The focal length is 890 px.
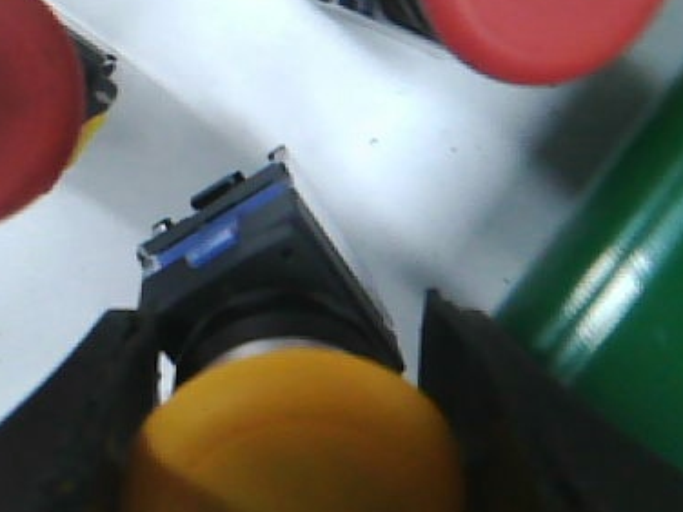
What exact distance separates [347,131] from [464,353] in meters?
0.097

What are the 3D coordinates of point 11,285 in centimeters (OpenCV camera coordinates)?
(-7.4, 0.7, 19.7)

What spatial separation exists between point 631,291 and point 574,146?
7.3cm

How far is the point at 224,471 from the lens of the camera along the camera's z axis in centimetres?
9.3

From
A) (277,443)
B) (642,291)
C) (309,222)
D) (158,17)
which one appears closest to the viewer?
(277,443)

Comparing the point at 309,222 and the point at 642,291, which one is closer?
the point at 309,222

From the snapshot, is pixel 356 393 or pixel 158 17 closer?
pixel 356 393

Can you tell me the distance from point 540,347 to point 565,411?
55 mm

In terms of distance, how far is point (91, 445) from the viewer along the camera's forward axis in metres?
0.088

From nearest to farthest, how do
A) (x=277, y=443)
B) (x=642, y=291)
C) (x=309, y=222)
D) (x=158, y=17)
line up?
1. (x=277, y=443)
2. (x=309, y=222)
3. (x=642, y=291)
4. (x=158, y=17)

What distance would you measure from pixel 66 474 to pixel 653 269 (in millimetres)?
104

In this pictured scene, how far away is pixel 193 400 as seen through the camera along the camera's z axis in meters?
0.096

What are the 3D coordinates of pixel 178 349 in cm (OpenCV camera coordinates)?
(-2.4, 1.4, 13.4)

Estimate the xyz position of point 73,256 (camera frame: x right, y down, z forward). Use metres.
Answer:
(-0.060, 0.000, 0.198)

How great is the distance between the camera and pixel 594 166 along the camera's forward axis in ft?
0.717

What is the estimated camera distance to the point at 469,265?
220mm

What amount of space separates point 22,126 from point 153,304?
32mm

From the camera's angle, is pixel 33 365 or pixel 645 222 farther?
pixel 33 365

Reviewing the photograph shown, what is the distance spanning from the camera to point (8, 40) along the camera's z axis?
112 millimetres

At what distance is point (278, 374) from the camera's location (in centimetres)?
9.6

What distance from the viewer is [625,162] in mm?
154

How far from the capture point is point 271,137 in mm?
200

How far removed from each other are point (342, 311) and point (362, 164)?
0.082m
